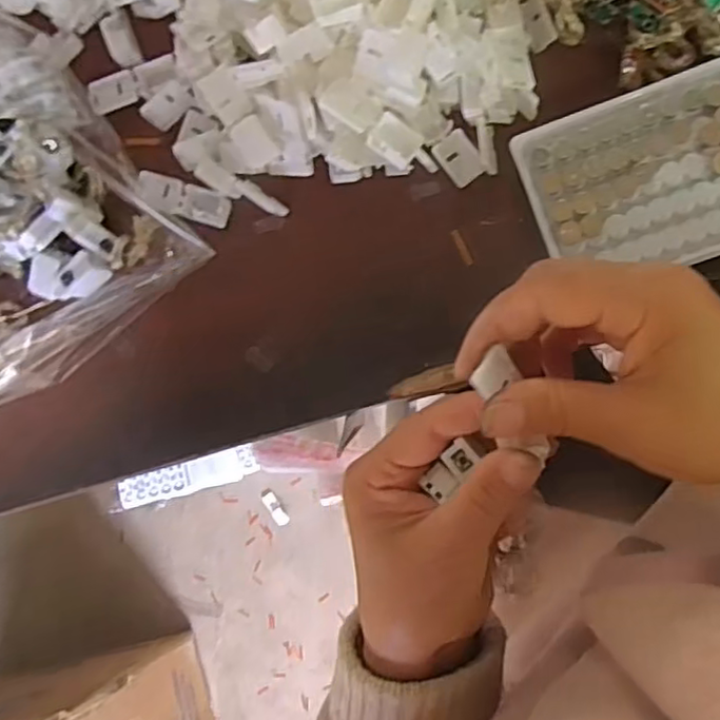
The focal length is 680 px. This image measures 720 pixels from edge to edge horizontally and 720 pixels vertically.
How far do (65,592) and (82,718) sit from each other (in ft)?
1.314

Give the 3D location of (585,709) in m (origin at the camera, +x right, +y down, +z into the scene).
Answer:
(0.089, 0.135, 0.257)

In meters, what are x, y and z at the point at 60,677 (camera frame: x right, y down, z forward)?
(-0.425, 0.464, 1.101)

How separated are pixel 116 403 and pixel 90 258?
0.281ft

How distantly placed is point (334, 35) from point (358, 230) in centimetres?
10.3

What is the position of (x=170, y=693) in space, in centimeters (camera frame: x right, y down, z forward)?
(-26.3, 48.2, 106.2)

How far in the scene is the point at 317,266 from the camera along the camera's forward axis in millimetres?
407

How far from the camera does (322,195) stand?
0.404 m

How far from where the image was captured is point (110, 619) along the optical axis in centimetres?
133.0

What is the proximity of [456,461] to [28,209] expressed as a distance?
31.3 centimetres

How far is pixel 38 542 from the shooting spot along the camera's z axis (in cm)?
127.6

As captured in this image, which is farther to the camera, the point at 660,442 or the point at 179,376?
the point at 179,376

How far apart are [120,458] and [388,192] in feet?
0.755

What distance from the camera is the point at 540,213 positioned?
34.3 centimetres

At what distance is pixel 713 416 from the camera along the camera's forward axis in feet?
0.710

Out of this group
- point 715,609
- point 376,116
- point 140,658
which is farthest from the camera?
point 140,658

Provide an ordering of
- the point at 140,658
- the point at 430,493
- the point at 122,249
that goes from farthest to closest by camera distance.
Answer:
the point at 140,658
the point at 122,249
the point at 430,493

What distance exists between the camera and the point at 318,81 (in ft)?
1.176

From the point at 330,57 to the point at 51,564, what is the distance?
116.7 cm

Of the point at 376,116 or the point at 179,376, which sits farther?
the point at 179,376

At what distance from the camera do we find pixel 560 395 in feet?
0.767

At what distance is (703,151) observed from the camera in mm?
320

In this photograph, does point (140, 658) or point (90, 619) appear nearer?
point (140, 658)
